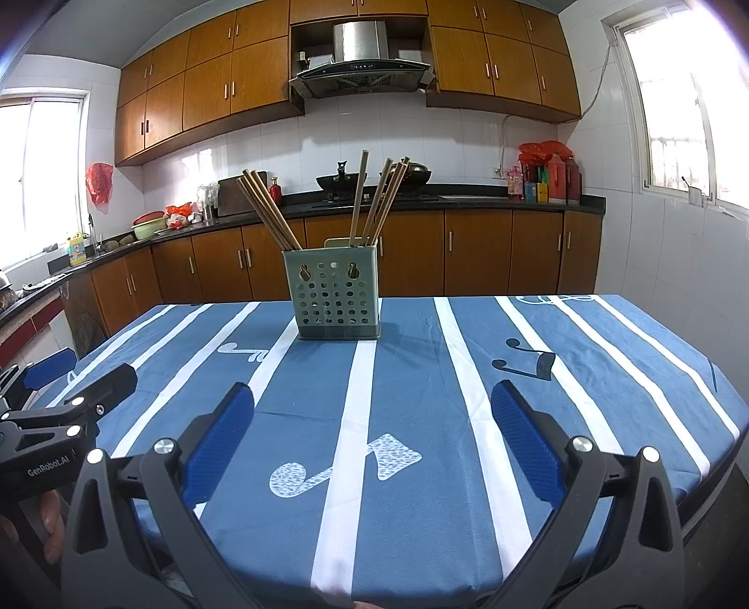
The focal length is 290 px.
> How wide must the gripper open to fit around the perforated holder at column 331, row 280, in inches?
Approx. 5.1 inches.
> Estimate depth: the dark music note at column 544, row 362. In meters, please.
Approx. 0.338 meters.
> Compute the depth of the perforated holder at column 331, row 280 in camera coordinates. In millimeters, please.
Approx. 399 millimeters.
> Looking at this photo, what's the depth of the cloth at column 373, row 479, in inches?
Approx. 8.3 inches.
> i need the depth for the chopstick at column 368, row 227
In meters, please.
Approx. 0.354 meters.
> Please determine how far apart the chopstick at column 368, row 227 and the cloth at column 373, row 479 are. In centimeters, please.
Approx. 28.3 centimeters.
